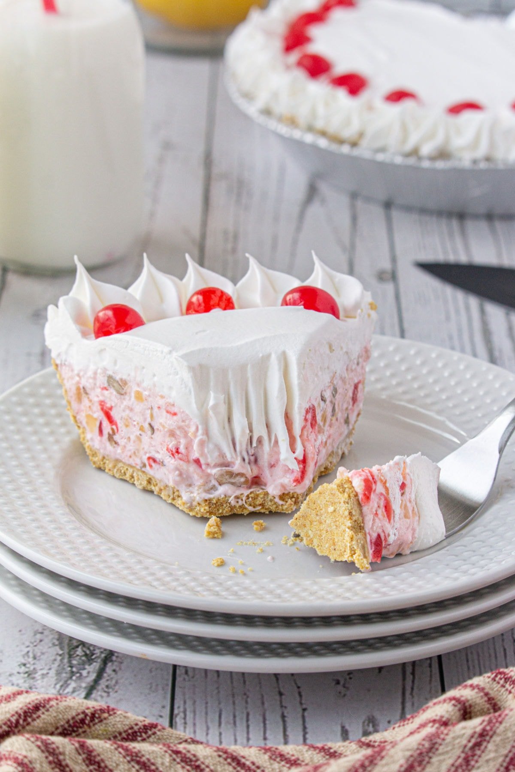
Q1. What's the camera's distance to the slice of pie at pixel <215, 381>? Round it.
A1. 51 cm.

Q2. Is the breadth of the slice of pie at pixel <215, 381> smaller than 8.1 cm?
A2. No.

Q3. How far does the camera sit from the red cherry on pie at pixel <312, 300>? Round it.
A3. 54 cm.

Q4. What size is the red cherry on pie at pixel <312, 300> along its longest edge? Round it.
A4. 2 cm.

